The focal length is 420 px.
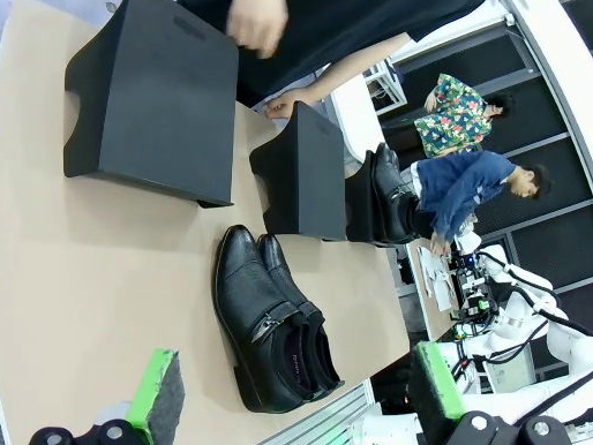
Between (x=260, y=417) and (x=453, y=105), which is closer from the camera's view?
(x=260, y=417)

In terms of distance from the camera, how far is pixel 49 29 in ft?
1.38

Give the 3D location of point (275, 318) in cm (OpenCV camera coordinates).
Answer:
(-2.8, 12.4, 53.1)

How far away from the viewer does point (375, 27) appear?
0.78 metres

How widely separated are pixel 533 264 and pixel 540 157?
50.43 inches

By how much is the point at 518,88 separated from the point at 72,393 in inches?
216.94

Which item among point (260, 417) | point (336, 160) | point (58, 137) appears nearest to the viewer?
point (58, 137)

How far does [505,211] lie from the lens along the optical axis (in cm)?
456.1

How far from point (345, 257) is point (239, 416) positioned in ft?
1.88

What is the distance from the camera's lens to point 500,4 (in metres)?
4.52

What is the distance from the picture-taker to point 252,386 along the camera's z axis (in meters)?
0.52

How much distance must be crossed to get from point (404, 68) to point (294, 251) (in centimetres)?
533.7

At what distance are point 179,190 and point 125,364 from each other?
20.9 cm

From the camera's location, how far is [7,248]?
31.9 cm

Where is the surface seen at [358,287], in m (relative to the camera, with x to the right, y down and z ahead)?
(0.154, 0.162, 1.028)

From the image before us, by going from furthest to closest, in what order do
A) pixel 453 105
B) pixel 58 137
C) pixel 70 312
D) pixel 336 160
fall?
pixel 453 105 → pixel 336 160 → pixel 58 137 → pixel 70 312

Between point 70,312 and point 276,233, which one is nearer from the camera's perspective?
point 70,312

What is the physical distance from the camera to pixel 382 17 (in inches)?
29.84

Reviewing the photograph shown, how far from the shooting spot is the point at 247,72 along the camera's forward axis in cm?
85.9

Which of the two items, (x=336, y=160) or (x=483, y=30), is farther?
(x=483, y=30)

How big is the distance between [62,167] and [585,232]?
16.667ft

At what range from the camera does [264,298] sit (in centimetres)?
55.1

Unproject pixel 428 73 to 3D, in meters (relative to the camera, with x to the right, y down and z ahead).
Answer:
(1.778, -2.035, 5.237)
